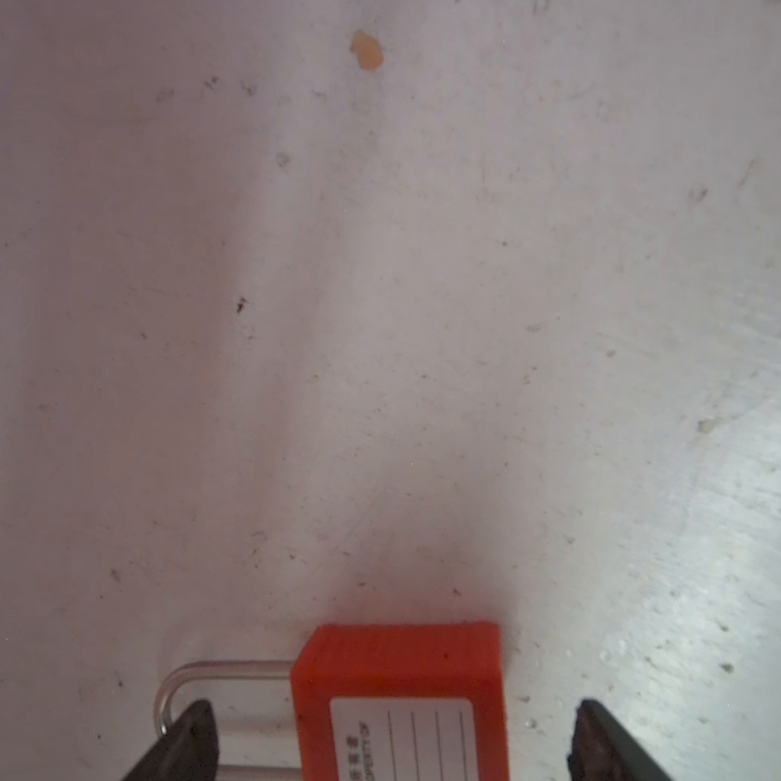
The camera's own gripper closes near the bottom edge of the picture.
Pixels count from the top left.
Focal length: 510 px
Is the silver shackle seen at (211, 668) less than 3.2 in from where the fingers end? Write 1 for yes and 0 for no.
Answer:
1
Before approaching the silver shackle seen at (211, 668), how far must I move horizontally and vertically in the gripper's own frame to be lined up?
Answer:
1.9 in to the left, 0.9 in down
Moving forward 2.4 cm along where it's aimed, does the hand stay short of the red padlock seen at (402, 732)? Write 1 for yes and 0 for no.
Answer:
0
